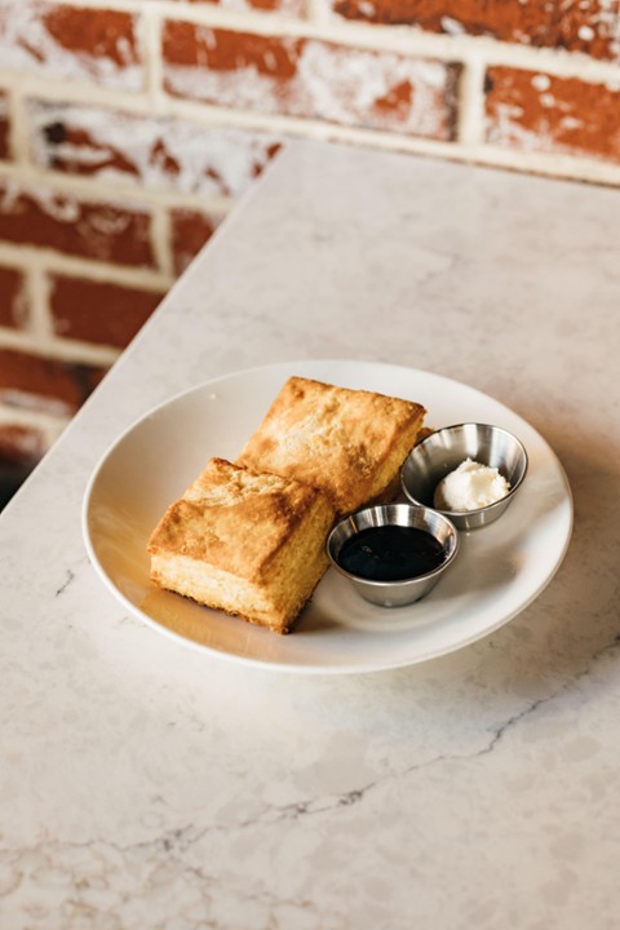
Out of the dark purple jam and the red brick located at column 310, row 79, which has the greater longest dimension?
[a] the red brick
[b] the dark purple jam
[a]
How far does the red brick located at column 310, row 79 lie from the point of view of this shot?
[a] 853 mm
[b] 1214 mm
[b]
From the camera, how far is the dark purple jam?
[a] 845 mm
[b] 483 mm
[a]
Find the true width of the golden brown biscuit located at column 336, row 441.
[a] 81 mm
[b] 44 mm
[a]
distance from camera to the white ceramic plate?
[a] 853 mm
[b] 502 mm
[a]
how long the whipped butter is?
[a] 64 mm
[b] 36 mm
[b]
What's the biggest dimension of the white ceramic plate?
[a] 135 mm
[b] 234 mm
[b]
